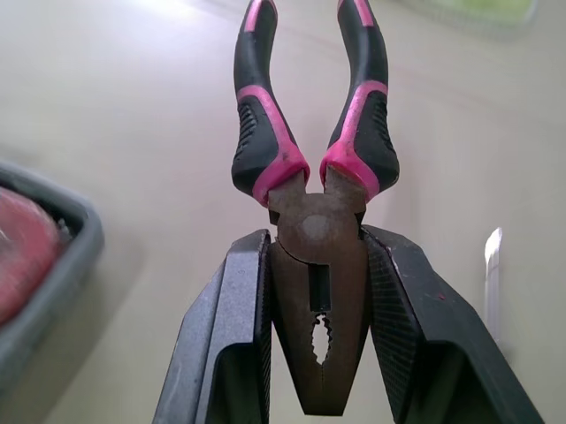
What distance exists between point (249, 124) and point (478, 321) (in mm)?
75

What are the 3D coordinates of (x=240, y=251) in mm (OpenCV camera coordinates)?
(-10, 9, 79)

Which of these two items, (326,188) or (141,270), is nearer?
(326,188)

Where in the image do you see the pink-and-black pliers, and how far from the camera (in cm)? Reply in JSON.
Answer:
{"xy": [317, 228], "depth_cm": 8.6}

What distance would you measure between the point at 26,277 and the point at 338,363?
122mm

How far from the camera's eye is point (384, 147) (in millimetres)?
97

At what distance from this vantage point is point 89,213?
0.156 meters

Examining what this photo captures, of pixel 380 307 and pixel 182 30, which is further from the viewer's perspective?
pixel 182 30

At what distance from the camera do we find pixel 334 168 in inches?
3.77

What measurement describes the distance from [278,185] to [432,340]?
0.054 metres

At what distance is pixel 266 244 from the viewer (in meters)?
0.086

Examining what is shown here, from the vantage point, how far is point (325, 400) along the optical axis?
2.89 inches

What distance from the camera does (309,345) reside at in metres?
0.077

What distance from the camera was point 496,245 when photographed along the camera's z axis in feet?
0.645

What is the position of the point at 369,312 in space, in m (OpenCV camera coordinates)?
(0.020, 0.023, 0.080)

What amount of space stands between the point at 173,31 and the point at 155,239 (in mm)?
182

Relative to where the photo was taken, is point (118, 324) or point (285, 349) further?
point (118, 324)

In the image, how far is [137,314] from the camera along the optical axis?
14.6cm
